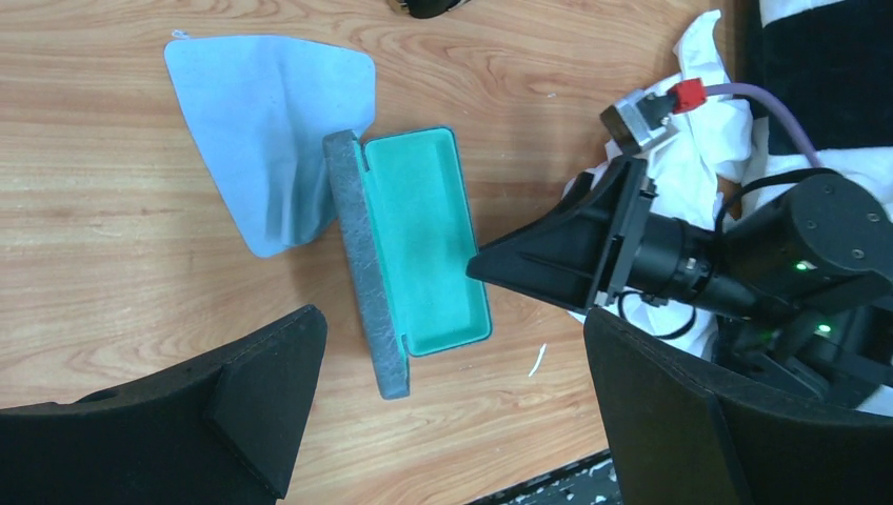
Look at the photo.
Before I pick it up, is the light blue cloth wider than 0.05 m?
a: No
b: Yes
b: Yes

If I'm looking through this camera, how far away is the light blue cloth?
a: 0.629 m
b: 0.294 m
b: 0.294 m

